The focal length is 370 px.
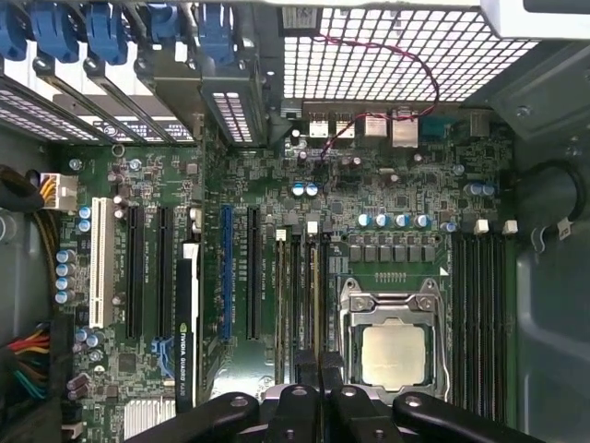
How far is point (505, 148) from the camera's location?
0.866ft

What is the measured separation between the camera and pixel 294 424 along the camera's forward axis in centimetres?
8.9

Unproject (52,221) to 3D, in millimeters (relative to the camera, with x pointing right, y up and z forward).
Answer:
(-163, 4, 244)

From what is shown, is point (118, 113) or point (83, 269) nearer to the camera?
point (118, 113)

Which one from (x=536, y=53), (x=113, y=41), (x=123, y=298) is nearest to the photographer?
(x=113, y=41)

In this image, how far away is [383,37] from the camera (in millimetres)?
151

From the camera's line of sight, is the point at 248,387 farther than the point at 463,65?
Yes

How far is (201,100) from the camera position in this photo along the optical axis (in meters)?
0.17

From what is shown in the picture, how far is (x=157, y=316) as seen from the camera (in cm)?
24.7

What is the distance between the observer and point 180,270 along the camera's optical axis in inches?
7.30

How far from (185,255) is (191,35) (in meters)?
0.10

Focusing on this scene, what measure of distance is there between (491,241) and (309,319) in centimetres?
13.9

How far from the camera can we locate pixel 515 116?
20.2 cm

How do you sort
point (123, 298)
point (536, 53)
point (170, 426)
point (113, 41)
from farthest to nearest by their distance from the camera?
point (123, 298), point (536, 53), point (113, 41), point (170, 426)

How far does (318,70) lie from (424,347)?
0.19 meters

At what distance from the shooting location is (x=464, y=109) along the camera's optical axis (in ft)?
0.77

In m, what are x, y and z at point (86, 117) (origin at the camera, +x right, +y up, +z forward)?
(-0.115, 0.060, 0.200)

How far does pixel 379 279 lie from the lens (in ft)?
0.84

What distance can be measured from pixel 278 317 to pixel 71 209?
159mm

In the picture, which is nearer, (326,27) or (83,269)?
(326,27)

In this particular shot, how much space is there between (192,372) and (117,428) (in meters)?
0.12

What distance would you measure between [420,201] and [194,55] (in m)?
0.18

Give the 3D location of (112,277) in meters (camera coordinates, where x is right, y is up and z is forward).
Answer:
(-0.123, -0.034, 0.248)
